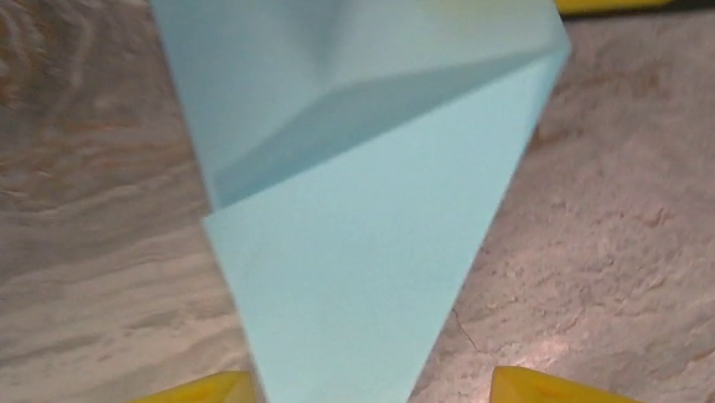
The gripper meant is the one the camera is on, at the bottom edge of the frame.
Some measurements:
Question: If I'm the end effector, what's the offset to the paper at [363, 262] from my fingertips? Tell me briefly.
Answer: You'd move 0.1 inches left, 0.3 inches up and 1.4 inches forward.

